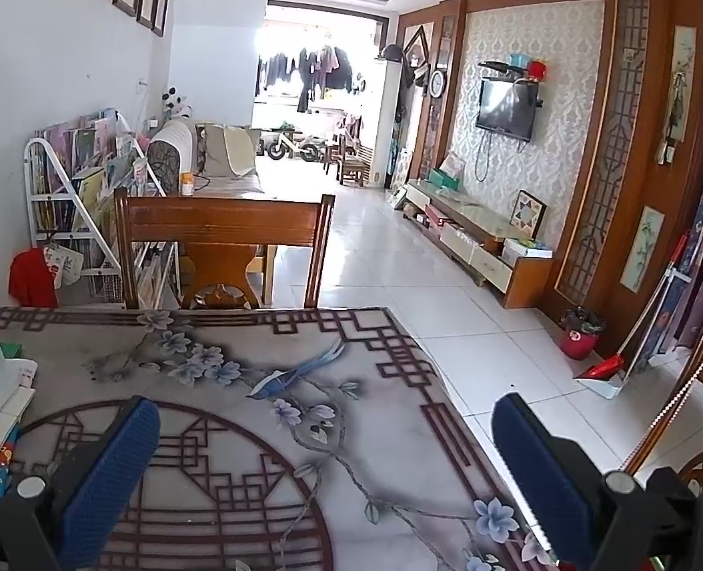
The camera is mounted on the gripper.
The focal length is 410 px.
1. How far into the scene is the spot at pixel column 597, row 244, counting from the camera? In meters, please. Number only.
2.20
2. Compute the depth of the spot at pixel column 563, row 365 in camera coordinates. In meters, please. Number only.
2.06
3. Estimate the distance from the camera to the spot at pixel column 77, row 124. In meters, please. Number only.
1.06
